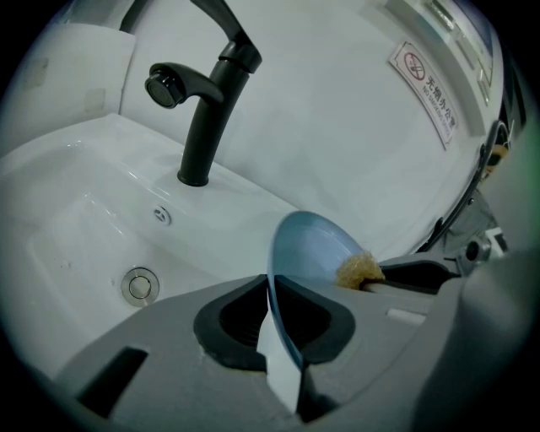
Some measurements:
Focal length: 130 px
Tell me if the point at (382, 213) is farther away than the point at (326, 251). yes
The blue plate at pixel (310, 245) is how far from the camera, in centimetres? roughly 18.4 cm
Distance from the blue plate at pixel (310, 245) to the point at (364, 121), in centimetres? roughly 24.5 cm
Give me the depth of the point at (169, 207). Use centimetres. roughly 13.5 cm
